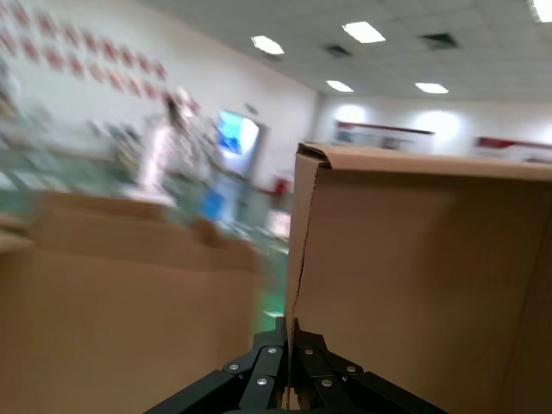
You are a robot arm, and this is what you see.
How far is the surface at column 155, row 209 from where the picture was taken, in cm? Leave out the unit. 34.3
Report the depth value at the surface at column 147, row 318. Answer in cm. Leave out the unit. 29.5
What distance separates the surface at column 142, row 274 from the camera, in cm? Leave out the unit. 29.5
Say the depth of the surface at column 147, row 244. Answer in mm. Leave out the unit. 298
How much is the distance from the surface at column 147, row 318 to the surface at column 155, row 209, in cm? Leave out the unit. 10.8
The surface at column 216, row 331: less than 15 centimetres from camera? nope
